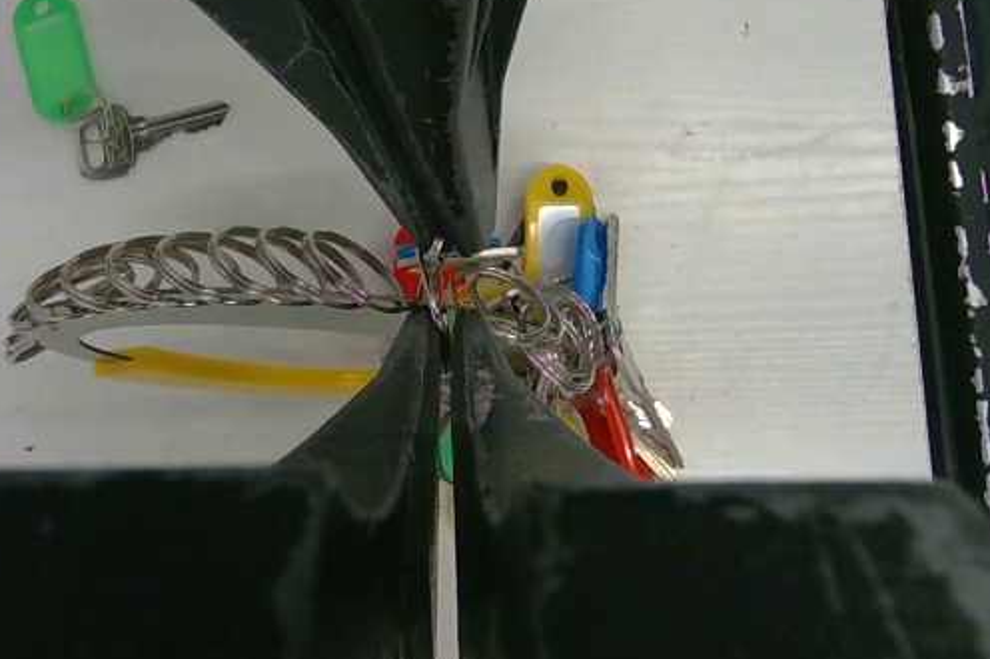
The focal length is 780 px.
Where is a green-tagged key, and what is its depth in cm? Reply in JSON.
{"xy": [44, 24], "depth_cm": 25.9}
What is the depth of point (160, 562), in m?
0.032
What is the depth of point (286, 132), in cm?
25.1
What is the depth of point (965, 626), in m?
0.030
